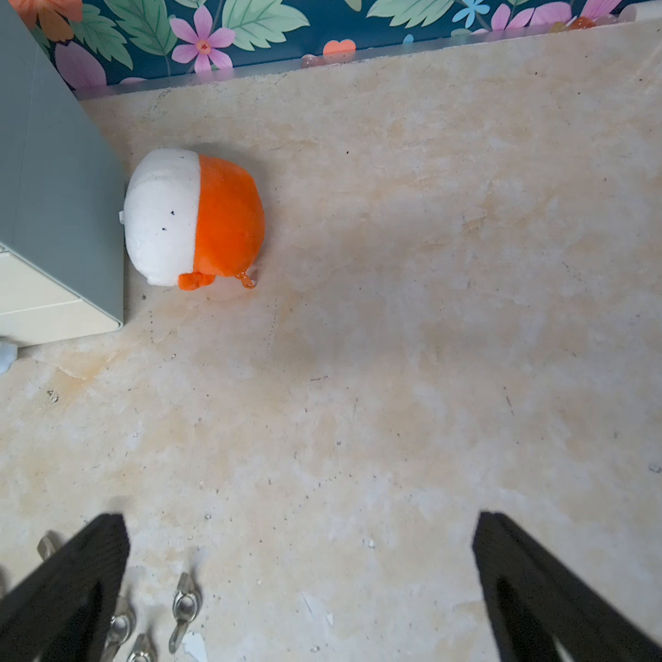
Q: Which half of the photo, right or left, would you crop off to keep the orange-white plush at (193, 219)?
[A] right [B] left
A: A
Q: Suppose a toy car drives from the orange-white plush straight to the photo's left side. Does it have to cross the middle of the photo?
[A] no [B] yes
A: A
